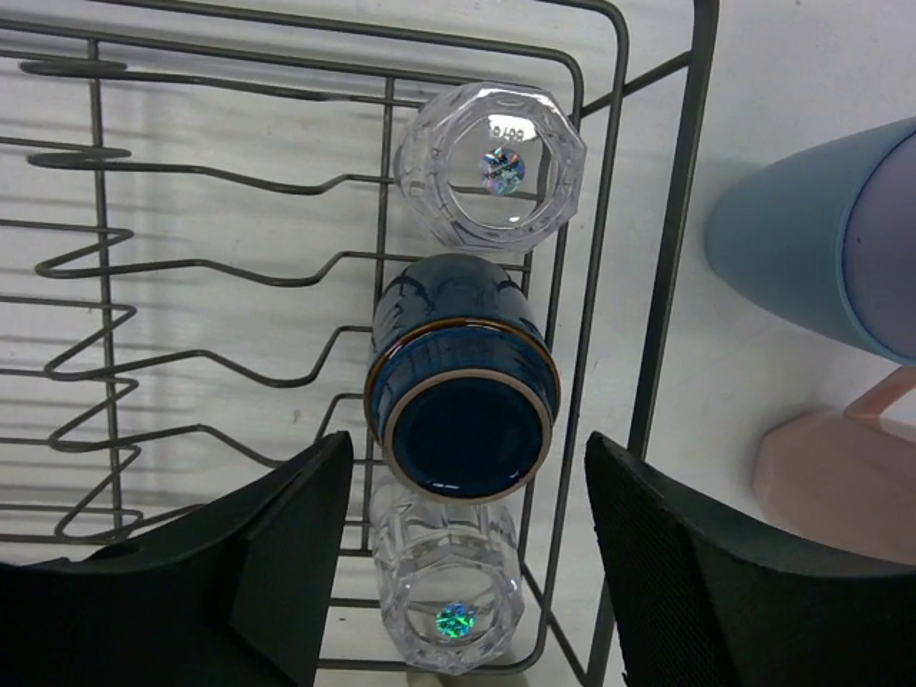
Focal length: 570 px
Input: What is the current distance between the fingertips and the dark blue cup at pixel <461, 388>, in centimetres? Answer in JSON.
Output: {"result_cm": 1.1}
